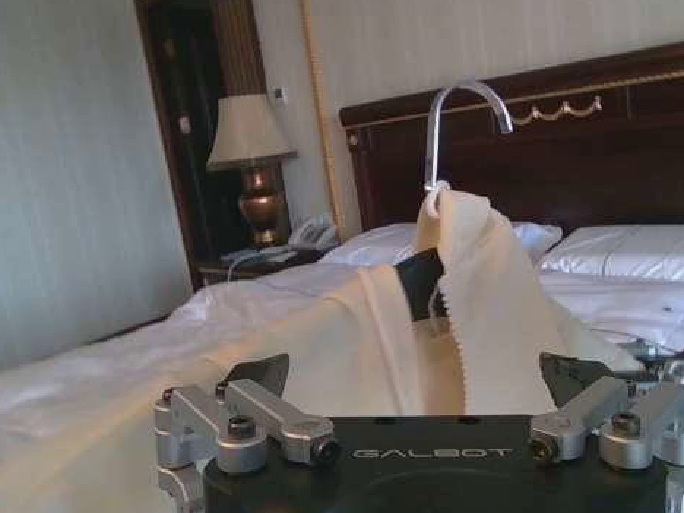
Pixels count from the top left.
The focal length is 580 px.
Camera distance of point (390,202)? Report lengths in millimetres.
2496
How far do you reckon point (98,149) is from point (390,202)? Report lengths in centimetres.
208
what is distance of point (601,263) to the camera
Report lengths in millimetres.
1416
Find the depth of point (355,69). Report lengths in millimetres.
2507
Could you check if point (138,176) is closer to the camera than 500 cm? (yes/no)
Yes.
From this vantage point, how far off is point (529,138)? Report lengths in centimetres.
195
